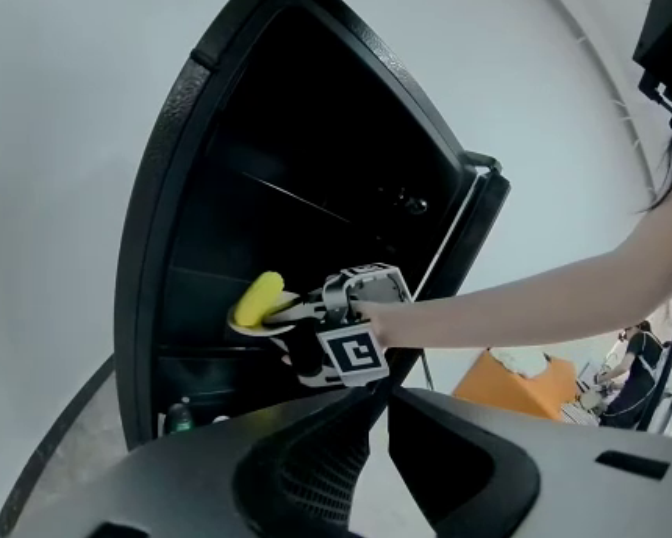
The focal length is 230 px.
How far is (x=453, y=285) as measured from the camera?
0.346 metres

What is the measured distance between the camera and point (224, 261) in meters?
0.478

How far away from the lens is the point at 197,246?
0.441 metres

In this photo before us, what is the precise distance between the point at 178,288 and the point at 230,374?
0.930 feet

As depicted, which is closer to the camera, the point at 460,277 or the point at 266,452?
the point at 266,452

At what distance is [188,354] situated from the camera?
51.1cm

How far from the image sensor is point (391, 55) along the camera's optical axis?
18.1cm

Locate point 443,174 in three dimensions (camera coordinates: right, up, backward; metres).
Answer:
(0.159, 0.147, -0.321)

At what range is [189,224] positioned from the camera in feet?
1.372

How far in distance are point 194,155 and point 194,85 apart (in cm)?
4.9

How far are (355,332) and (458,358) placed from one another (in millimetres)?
1384

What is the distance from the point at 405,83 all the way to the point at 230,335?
0.596 meters

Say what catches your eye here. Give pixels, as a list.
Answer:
- open black fridge [286,168]

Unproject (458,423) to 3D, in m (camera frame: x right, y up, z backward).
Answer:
(0.040, -0.053, -0.064)

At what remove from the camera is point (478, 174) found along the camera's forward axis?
0.314m

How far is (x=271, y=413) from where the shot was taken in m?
0.080

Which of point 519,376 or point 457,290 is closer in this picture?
point 457,290

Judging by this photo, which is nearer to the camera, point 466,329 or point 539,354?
point 466,329
